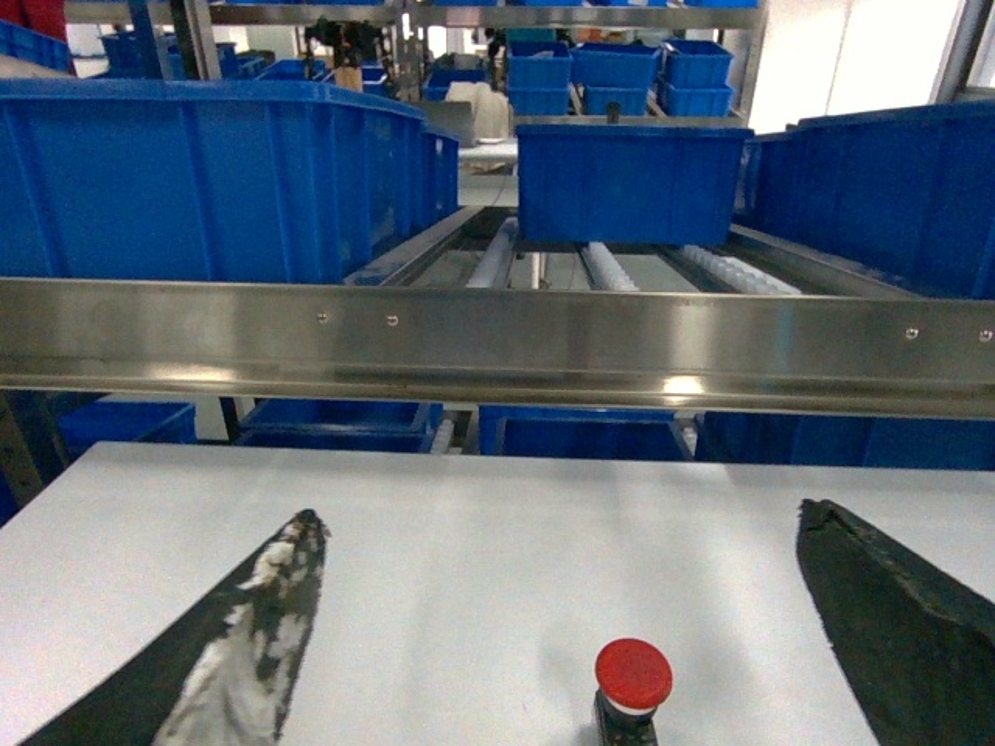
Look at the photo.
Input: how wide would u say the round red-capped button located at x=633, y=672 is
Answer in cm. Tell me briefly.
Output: Somewhere near 4 centimetres.
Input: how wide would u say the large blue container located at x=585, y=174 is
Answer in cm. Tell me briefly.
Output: Somewhere near 16 centimetres.
